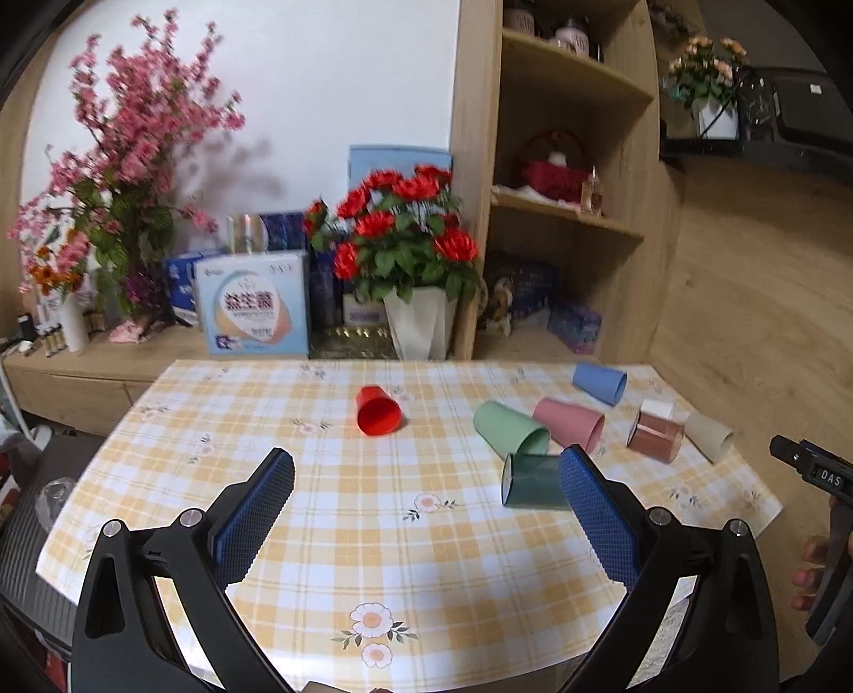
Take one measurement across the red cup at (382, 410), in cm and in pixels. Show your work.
Physical span: about 6.6 cm
Edges: (357, 411), (400, 410)
Apparent span = sqrt((400 - 357)^2 + (411 - 410)^2) = 43 px
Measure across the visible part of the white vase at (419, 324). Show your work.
Physical span: about 13.5 cm
Edges: (390, 325), (453, 323)
Apparent span = sqrt((453 - 390)^2 + (325 - 323)^2) = 63 px
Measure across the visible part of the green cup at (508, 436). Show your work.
Physical span: about 6.7 cm
Edges: (500, 457), (519, 412)
Apparent span = sqrt((519 - 500)^2 + (457 - 412)^2) = 49 px
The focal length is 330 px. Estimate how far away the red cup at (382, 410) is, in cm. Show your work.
Depth = focal length * physical span / apparent span = 330 * 6.6 / 43 = 50.7 cm
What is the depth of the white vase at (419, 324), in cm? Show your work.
Depth = focal length * physical span / apparent span = 330 * 13.5 / 63 = 70.7 cm
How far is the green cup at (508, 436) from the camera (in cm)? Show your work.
Depth = focal length * physical span / apparent span = 330 * 6.7 / 49 = 45.1 cm
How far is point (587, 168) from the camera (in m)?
0.795
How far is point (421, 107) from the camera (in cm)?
75.8
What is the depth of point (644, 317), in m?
0.721
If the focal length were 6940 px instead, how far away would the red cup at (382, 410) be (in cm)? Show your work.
Depth = focal length * physical span / apparent span = 6940 * 6.6 / 43 = 1065.2 cm
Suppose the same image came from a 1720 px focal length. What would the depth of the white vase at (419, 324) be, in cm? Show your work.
Depth = focal length * physical span / apparent span = 1720 * 13.5 / 63 = 368.6 cm
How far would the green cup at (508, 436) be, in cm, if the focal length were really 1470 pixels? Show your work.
Depth = focal length * physical span / apparent span = 1470 * 6.7 / 49 = 201.0 cm
